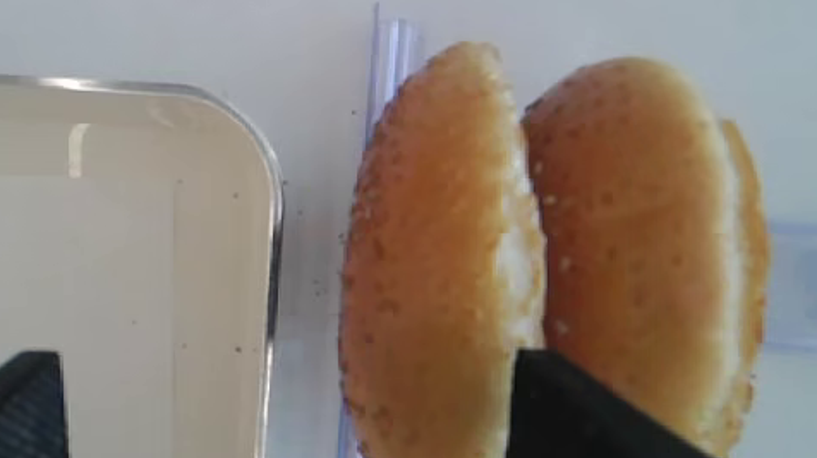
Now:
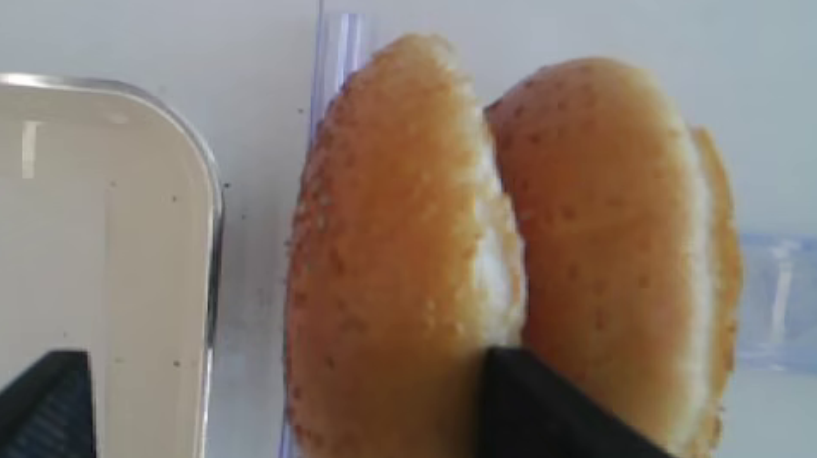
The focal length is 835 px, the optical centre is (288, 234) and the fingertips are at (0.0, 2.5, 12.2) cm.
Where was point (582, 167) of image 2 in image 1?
[618, 157]
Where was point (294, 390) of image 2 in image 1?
[343, 365]
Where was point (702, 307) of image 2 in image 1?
[733, 283]
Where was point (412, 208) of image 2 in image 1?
[446, 203]
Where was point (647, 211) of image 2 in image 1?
[680, 196]
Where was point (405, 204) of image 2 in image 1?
[440, 199]
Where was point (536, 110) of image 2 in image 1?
[574, 107]
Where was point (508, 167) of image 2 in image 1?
[549, 159]
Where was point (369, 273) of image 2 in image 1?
[405, 260]
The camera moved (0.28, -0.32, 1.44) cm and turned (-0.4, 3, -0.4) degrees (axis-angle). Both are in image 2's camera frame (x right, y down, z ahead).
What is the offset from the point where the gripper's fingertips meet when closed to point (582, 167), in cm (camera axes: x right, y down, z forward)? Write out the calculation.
In image 1: (618, 157)
Lens distortion: small, but the parallax is too slight for a reliable depth
Estimated depth ≈ 13.0 cm
Right of the camera = (x - centre x) · depth / focal length = (582 - 288) · 13.0 / 835 = 4.6 cm
Down from the camera = (y - centre y) · depth / focal length = (167 - 234) · 13.0 / 835 = -1.0 cm
Offset = (right, down, depth) - fingertips = (4.6, -1.0, 13.0) - (0.0, 2.5, 12.2) = (4.6, -3.5, 0.8) cm
Would closing now pinch that exact spot? no
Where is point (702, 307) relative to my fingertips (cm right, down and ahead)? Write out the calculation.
In image 1: (733, 283)
Lens distortion: small
Without the rotation = (733, 283) rotated by (0.4, -3, 0.4) degrees = (678, 279)
Shift in y = 279 - 307 = -28 px
Pixels from centre = 279 - 234 = 45 px
Depth = (focal length · move down - pixels from centre · move ahead) / shift = (835 · (-0.32) - 45 · 1.44) / (-28) = (-267.2 - 64.8) / (-28) = -332 / (-28) = 11.9 cm
Right of the camera = (x - centre x) · depth / focal length = (702 - 288) · 11.9 / 835 = 5.9 cm
Down from the camera = (y - centre y) · depth / focal length = (307 - 234) · 11.9 / 835 = 1.0 cm
Offset = (right, down, depth) - fingertips = (5.9, 1.0, 11.9) - (0.0, 2.5, 12.2) = (5.9, -1.5, -0.3) cm
Would closing now pinch that exact spot? no
